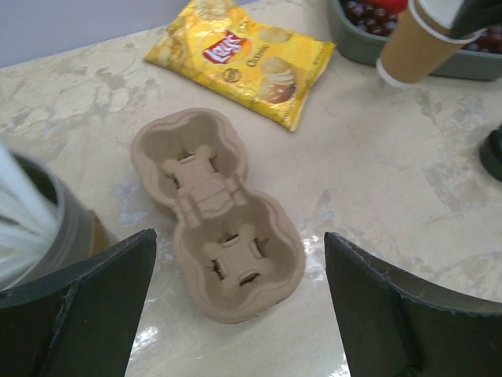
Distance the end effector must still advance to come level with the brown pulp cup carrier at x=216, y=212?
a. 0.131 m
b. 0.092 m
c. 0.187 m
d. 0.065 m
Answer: b
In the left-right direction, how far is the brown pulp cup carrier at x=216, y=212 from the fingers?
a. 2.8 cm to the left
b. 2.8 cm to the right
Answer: a
